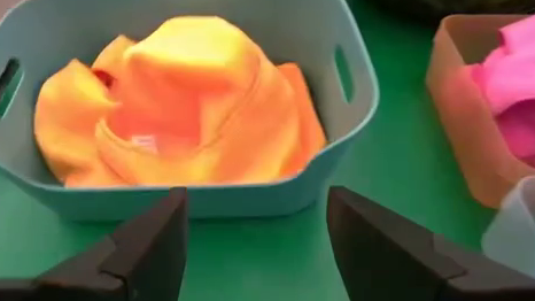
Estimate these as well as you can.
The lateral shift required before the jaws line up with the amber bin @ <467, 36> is 24.1 centimeters to the right.
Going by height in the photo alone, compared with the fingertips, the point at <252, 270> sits lower.
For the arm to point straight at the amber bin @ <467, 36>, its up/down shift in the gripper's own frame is 2.9 centimeters up.
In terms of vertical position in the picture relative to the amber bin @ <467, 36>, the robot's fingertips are further down.
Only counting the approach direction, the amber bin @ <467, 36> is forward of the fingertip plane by 29.7 centimeters.
